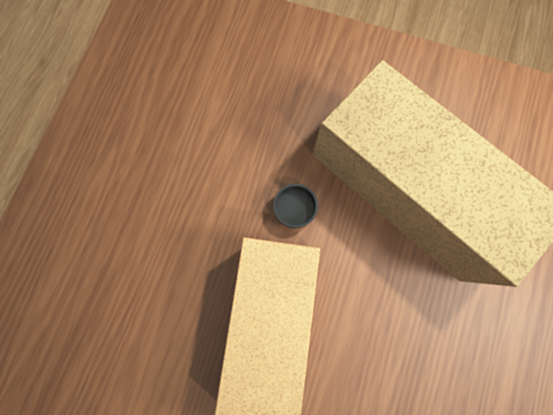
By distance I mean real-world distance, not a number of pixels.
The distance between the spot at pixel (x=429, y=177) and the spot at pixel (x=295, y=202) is 13 centimeters.
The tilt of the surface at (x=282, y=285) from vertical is 90 degrees.
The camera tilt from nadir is 10 degrees.
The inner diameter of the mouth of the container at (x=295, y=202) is 4 centimeters.
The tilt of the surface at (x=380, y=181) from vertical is 0 degrees.
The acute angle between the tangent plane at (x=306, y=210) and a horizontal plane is 0 degrees.
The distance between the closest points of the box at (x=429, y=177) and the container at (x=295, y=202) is 4 centimeters.
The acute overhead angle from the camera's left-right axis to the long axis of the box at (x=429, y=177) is 43 degrees.
